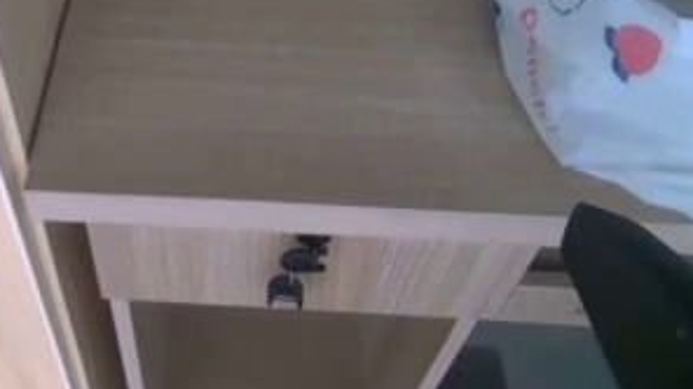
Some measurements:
Please tell me the depth of the drawer handle located at [296, 263] as seen from the camera. Answer in m. Reply in plain English.
0.486 meters, roughly.
Roughly how far is the point at [200, 256] from the drawer handle located at [296, 263] in the actual scene (m)? Reply in plain English.
approx 0.069 meters
the depth at the point at [335, 83] (m)? Reply in plain English.
That's 0.516 meters.
I want to know how far the point at [111, 212] is from the point at [118, 115]. Answer in m. Reply in plain English.
Just about 0.066 meters.
For this photo, is the point at [113, 289] or the point at [111, 212] closer to the camera? Reply in plain English.
The point at [111, 212], I think.
